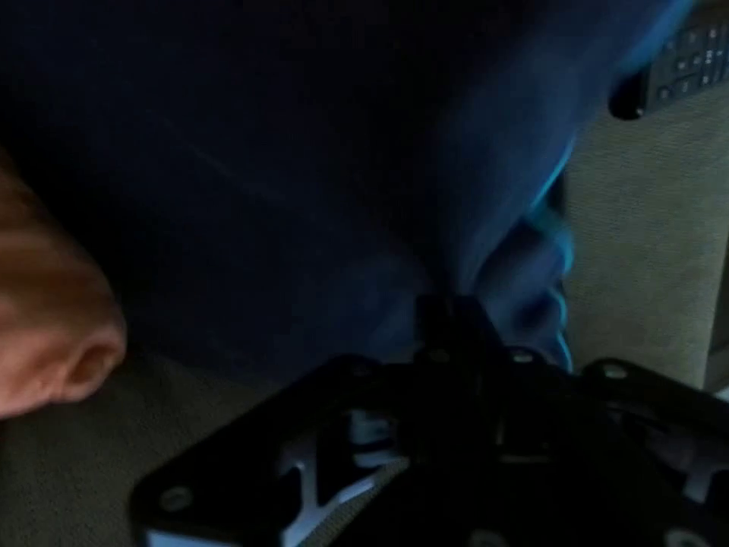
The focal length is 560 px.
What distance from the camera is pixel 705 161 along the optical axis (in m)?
0.402

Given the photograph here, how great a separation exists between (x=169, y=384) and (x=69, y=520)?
104 mm

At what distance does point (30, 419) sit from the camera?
0.399 m

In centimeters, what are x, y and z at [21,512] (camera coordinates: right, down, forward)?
(-21.9, 15.2, 34.7)

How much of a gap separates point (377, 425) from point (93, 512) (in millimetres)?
304

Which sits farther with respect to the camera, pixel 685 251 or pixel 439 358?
pixel 685 251

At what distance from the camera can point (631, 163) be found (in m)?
0.384

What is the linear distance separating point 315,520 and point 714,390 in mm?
1046

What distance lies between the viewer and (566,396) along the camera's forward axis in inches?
4.21

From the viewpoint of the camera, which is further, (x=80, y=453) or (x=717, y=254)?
(x=717, y=254)

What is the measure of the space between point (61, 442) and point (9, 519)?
0.054m

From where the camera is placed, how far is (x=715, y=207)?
1.401ft

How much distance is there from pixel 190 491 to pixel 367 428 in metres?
0.046

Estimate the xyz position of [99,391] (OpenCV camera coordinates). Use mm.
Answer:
(-197, 88, 407)

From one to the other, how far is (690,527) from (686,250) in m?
0.415

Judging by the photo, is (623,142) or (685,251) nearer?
(623,142)

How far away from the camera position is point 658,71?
1.064 ft

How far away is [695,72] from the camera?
1.111 ft

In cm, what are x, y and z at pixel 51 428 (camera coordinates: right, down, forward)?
(-22.3, 11.1, 38.9)

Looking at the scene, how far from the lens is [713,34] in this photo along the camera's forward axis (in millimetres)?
333

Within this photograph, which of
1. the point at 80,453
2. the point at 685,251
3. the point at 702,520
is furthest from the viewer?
the point at 685,251

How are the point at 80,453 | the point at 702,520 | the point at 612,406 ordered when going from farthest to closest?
1. the point at 80,453
2. the point at 612,406
3. the point at 702,520

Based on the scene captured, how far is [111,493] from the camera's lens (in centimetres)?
35.0
